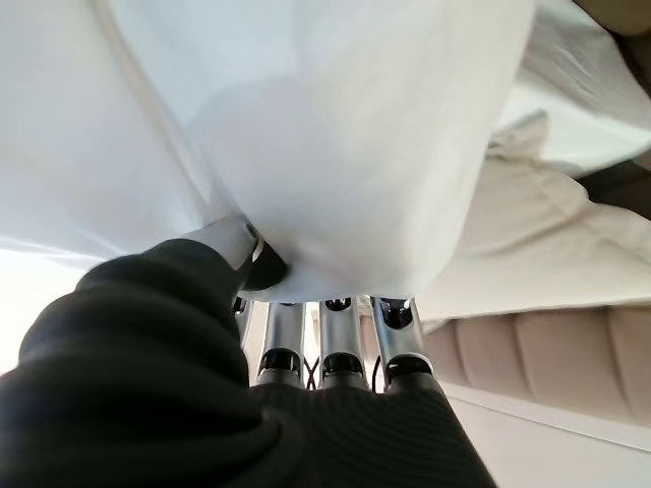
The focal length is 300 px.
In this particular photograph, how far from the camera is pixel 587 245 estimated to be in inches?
15.38

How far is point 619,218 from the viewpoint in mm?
376

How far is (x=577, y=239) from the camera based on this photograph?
1.287 ft

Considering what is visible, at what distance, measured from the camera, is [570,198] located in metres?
0.382

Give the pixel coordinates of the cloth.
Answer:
(335, 153)
